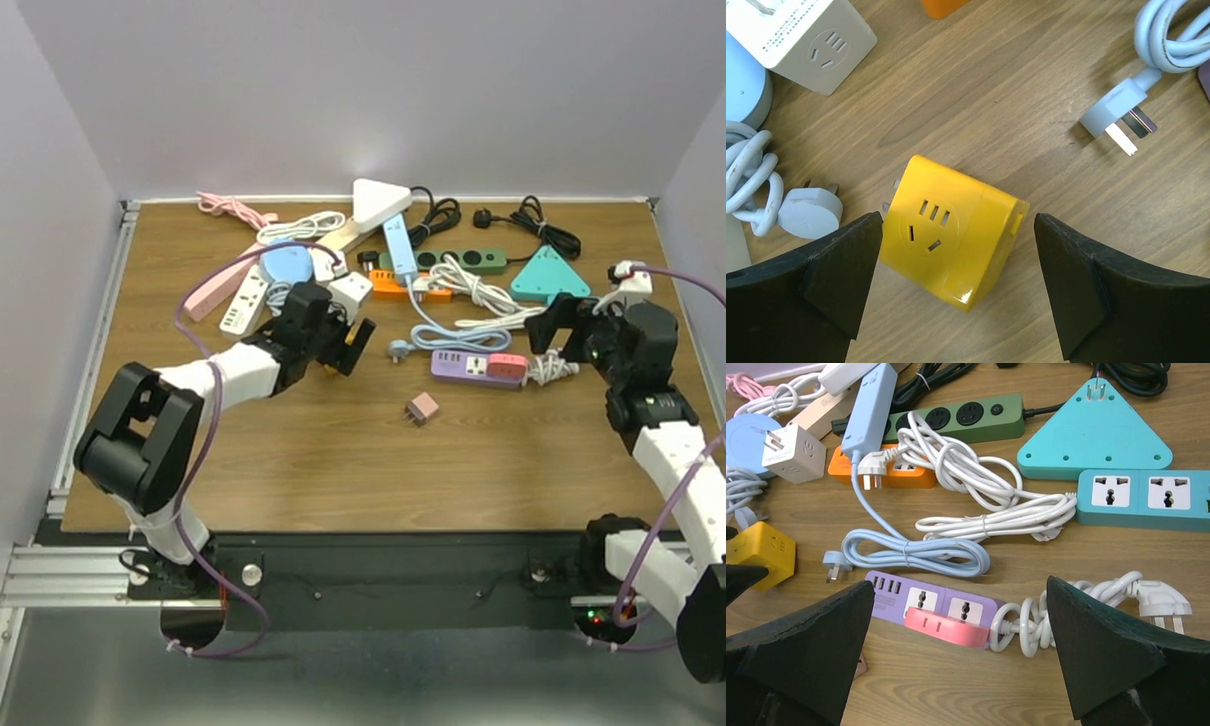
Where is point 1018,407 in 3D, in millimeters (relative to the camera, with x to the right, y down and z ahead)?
(60, -167, 358)

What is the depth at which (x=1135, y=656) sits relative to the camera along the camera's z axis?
0.225 ft

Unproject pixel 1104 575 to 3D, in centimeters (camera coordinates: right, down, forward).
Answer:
(13.3, 2.8, 29.5)

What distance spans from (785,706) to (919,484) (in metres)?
0.33

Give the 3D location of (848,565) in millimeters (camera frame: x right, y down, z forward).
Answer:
(-149, 23, 369)

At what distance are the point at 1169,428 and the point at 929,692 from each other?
38.4 centimetres

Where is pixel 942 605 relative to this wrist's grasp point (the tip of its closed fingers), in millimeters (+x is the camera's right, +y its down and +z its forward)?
(-21, 39, 148)

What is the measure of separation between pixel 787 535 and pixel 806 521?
1.45 inches

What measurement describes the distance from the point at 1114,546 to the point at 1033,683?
0.16 m

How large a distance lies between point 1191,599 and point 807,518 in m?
0.49

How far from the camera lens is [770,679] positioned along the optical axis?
0.246 ft

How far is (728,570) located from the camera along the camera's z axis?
12.47 inches

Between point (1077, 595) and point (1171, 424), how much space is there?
1.034ft

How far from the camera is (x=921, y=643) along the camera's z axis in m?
0.33

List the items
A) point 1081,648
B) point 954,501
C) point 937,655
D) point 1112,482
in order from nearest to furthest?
point 1081,648 → point 1112,482 → point 937,655 → point 954,501

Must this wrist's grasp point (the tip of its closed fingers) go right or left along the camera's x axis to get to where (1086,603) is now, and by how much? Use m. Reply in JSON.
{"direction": "right", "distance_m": 0.047}

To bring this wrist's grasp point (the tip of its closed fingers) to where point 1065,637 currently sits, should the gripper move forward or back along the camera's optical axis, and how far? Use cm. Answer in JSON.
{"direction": "back", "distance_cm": 2.9}

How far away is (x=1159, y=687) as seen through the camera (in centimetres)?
6.0

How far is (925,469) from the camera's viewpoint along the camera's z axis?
14.50 inches

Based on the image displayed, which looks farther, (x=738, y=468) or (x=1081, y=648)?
(x=738, y=468)

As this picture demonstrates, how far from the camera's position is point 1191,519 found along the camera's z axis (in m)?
0.27

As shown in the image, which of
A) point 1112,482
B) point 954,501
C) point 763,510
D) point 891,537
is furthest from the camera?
point 763,510

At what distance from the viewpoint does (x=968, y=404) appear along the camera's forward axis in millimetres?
383

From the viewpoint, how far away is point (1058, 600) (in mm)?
127

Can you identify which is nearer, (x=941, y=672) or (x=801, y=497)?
(x=941, y=672)

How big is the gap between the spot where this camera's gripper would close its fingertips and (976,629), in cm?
9.7

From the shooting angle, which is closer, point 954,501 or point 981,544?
point 981,544
